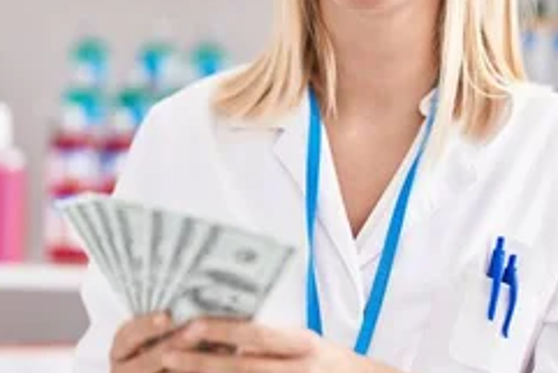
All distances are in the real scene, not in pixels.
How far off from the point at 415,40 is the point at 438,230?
193mm

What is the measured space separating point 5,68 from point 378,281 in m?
1.88

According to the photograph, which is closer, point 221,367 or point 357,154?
point 221,367

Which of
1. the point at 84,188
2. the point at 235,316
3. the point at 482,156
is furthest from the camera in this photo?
the point at 84,188

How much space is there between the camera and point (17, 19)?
3274 millimetres

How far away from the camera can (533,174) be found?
1584 millimetres

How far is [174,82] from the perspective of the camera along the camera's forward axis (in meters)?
3.03

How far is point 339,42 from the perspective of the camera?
1.64m

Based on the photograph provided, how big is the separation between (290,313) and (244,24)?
1.83 metres

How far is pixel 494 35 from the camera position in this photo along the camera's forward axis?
1.64m

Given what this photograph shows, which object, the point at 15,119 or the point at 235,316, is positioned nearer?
the point at 235,316

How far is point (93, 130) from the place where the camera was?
2.94m

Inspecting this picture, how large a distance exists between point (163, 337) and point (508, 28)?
0.54 meters

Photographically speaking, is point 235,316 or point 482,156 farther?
point 482,156

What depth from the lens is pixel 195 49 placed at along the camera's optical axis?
3129 millimetres

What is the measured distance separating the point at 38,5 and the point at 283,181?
1.79 metres

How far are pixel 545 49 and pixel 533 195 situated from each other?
1.59m

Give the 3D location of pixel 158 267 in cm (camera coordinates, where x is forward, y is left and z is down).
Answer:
(127, 9, 6)

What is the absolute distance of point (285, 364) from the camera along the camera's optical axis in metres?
1.32

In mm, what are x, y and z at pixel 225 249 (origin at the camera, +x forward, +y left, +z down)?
(1227, 40, 47)

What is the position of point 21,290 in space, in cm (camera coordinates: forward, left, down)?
(330, 52, 21)

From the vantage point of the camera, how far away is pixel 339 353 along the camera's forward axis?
1.35 m

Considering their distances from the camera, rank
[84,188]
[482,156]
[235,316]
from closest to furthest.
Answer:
[235,316], [482,156], [84,188]
